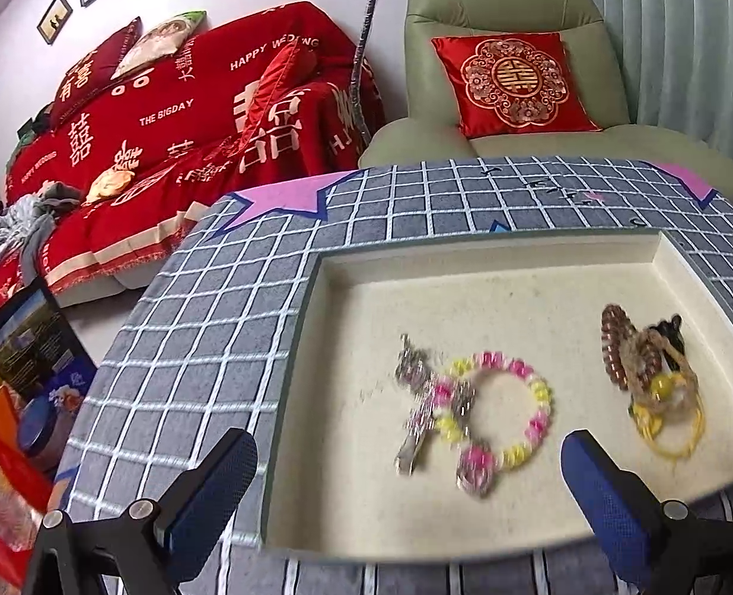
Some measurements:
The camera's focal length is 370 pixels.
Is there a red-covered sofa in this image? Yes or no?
Yes
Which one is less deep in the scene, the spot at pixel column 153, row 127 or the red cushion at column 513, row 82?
red cushion at column 513, row 82
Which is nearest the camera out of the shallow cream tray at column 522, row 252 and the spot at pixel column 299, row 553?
spot at pixel column 299, row 553
